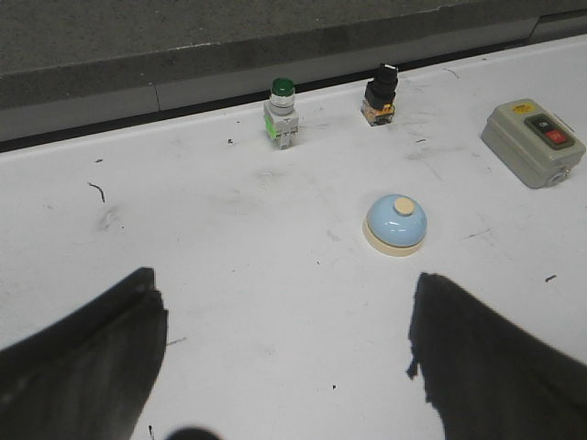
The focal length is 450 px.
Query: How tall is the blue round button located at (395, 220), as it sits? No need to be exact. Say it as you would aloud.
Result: Forty-two millimetres.
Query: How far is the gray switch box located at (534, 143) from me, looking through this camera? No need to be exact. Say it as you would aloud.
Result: Four hundred ninety-four millimetres.
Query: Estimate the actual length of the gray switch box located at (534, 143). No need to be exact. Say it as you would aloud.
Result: One hundred eight millimetres.
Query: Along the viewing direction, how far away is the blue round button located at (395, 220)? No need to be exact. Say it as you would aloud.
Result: Four hundred thirty-three millimetres.
